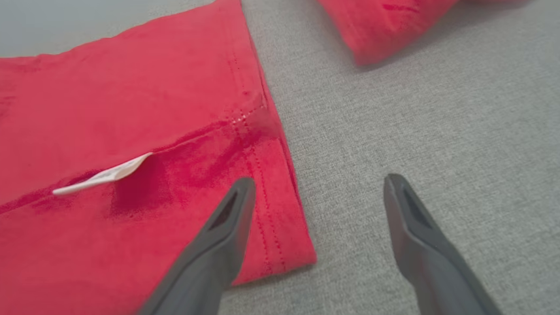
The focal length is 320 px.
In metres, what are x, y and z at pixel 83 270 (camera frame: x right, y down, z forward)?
(-0.082, 0.048, 0.143)

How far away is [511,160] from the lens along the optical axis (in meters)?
0.13

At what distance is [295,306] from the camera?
0.389 ft

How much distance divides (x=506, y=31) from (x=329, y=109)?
119 millimetres

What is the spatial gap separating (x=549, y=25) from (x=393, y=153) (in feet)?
0.44

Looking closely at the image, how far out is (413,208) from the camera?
8.6cm

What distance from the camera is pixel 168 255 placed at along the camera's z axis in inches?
5.38

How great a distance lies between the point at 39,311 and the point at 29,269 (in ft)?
0.07

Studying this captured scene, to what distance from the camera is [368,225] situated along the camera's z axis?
128mm

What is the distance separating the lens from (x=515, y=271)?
0.351ft

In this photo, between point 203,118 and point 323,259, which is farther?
point 203,118

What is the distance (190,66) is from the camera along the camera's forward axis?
219 mm

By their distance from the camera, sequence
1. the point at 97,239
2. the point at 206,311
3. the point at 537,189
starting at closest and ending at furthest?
the point at 206,311
the point at 537,189
the point at 97,239

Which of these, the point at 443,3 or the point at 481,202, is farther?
the point at 443,3

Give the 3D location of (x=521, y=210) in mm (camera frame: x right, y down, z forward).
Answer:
(96, 21, 117)

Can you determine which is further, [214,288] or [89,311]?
[89,311]

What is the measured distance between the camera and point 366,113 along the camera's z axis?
0.533ft

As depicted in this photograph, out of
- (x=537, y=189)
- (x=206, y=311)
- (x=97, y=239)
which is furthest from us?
(x=97, y=239)

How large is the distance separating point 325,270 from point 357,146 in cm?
6.0

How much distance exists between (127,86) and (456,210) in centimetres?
21.2

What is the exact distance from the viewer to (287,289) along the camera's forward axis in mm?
122

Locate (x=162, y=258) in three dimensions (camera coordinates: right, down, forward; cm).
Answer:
(-4.8, 4.1, 13.7)

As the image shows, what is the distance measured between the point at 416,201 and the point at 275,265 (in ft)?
0.20
